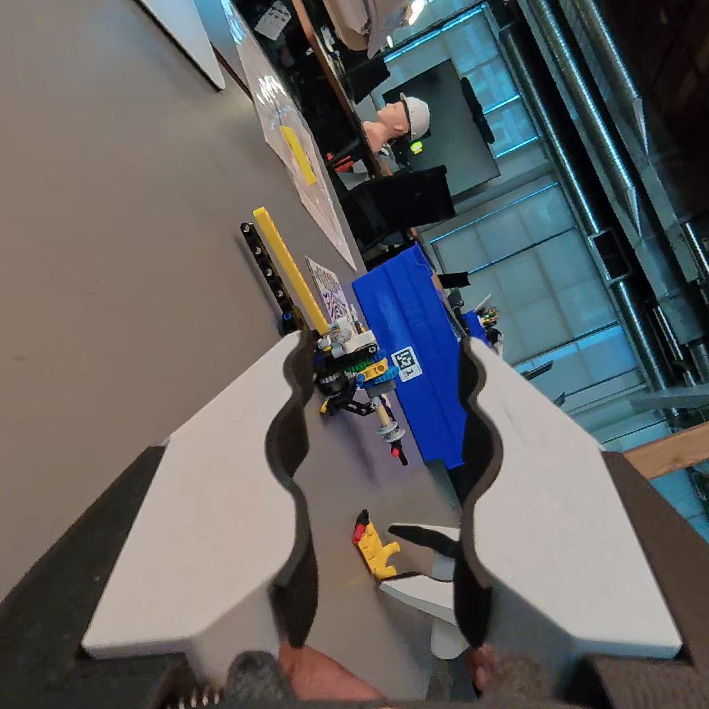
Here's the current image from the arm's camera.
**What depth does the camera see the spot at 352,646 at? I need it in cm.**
Depth: 27.0 cm.

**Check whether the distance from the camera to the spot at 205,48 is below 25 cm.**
no

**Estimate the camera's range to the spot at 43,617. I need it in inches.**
It's roughly 2.6 in from the lens.

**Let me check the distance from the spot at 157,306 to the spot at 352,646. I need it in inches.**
roughly 8.0 in

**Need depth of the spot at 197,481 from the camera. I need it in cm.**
Depth: 8.7 cm.

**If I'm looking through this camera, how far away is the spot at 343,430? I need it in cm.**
Estimated at 41.6 cm.

